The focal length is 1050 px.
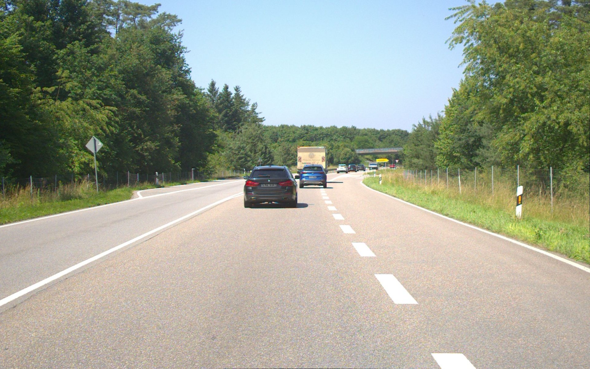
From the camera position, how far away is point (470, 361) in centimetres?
812

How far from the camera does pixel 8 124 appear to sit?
45.4 meters

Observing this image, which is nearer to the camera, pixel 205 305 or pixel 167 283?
pixel 205 305

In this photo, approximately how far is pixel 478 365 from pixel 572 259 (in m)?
9.20

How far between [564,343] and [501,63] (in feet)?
113

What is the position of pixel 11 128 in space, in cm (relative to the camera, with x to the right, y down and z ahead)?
(-1357, -252, 5072)

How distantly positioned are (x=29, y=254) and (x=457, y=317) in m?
9.01

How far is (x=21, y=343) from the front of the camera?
8.81m

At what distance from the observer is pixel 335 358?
8.17 meters

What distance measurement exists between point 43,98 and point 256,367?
57435mm

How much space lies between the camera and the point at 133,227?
25.0m

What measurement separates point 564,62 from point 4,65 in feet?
86.0

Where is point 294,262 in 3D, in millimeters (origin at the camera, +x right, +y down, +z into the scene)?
(29, 1235, 16062)

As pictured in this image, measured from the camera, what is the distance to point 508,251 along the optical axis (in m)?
18.2

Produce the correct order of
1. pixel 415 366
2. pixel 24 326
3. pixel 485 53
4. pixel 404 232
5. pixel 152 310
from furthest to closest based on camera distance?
pixel 485 53 → pixel 404 232 → pixel 152 310 → pixel 24 326 → pixel 415 366

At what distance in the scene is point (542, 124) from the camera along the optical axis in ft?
128

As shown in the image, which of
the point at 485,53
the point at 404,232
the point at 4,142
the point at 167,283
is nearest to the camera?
the point at 167,283

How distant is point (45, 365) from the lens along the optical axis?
7895mm

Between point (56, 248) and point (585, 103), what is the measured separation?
26.0 m

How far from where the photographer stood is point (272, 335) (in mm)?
9203

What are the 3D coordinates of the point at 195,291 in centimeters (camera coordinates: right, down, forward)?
(-114, 128, 1231)

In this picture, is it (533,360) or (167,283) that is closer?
(533,360)
